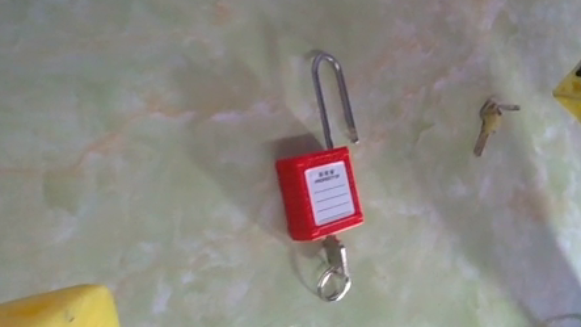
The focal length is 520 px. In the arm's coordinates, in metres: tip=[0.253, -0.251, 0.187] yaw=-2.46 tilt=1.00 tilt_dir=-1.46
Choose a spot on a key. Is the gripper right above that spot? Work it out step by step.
Key: at (491, 124)
Spot straight below the gripper: (109, 265)
Gap right in the picture ≈ 0.277 m
Gap up in the picture ≈ 0.115 m
Picture right, in the arm's axes = (cos(yaw), sin(yaw)) = (cos(-2.46), sin(-2.46)) = (-0.777, -0.630)
Picture up, in the arm's axes = (-sin(yaw), cos(yaw)) = (0.630, -0.777)
Move = gap right * picture right + gap up * picture up = 0.277 * (-0.777, -0.630) + 0.115 * (0.630, -0.777) = (-0.143, -0.264) m
Target = tip + move = (0.253, -0.251) + (-0.143, -0.264) = (0.110, -0.515) m
Distance to move = sqrt((-0.143)^2 + (-0.264)^2) = 0.300 m
Lined up (within 0.02 m)? 0.300 >= 0.02, so no
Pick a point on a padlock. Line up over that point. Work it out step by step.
Padlock: at (320, 195)
Spot straight below the gripper: (109, 265)
Gap right in the picture ≈ 0.096 m
Gap up in the picture ≈ 0.038 m
Picture right, in the arm's axes = (cos(yaw), sin(yaw)) = (cos(-2.46), sin(-2.46)) = (-0.777, -0.630)
Picture up, in the arm's axes = (-sin(yaw), cos(yaw)) = (0.630, -0.777)
Move = gap right * picture right + gap up * picture up = 0.096 * (-0.777, -0.630) + 0.038 * (0.630, -0.777) = (-0.051, -0.090) m
Target = tip + move = (0.253, -0.251) + (-0.051, -0.090) = (0.202, -0.341) m
Distance to move = sqrt((-0.051)^2 + (-0.090)^2) = 0.103 m
Already lined up (within 0.02 m)? 0.103 >= 0.02, so no
